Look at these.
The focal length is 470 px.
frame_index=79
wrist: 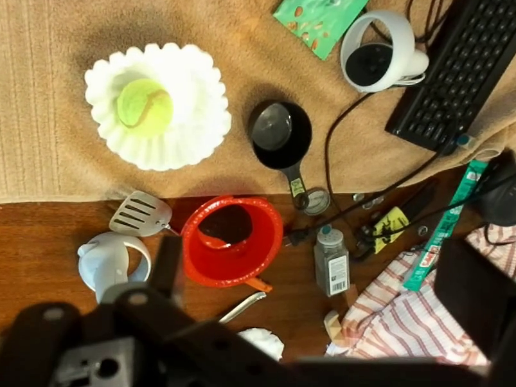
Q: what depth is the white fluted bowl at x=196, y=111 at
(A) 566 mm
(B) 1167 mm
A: A
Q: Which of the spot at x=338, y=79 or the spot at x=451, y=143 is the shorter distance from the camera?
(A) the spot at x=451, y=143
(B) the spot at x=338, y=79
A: B
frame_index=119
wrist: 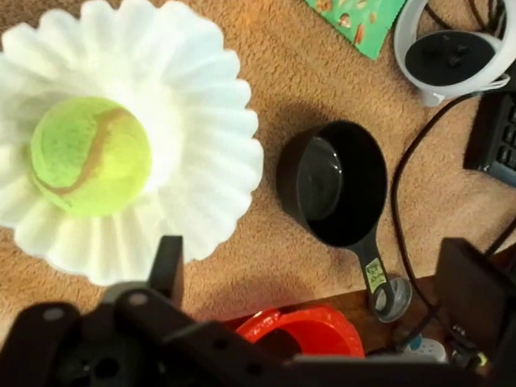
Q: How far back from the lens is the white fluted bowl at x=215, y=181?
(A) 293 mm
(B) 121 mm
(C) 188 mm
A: A
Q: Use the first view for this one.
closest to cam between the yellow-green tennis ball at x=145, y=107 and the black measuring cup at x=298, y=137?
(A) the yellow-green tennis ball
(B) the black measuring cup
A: A
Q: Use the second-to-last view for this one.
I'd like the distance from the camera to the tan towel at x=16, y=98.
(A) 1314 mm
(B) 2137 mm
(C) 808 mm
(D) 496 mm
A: D
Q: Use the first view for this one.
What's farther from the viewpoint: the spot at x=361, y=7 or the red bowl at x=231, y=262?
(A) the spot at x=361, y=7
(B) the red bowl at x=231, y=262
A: B
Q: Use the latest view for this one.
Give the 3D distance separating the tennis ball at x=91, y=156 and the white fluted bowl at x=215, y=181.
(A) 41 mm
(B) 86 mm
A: B
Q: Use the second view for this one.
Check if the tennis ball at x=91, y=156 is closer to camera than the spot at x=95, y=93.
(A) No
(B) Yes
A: B
